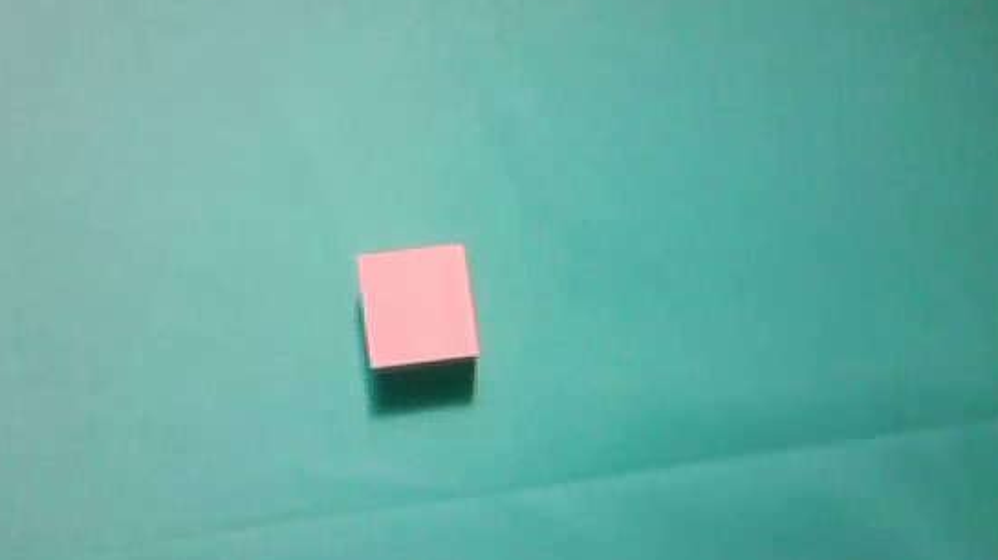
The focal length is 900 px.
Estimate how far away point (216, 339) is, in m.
0.262
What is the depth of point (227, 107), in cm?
26.6
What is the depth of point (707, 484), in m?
0.273
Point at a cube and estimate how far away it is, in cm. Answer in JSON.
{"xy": [416, 290], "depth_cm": 23.9}
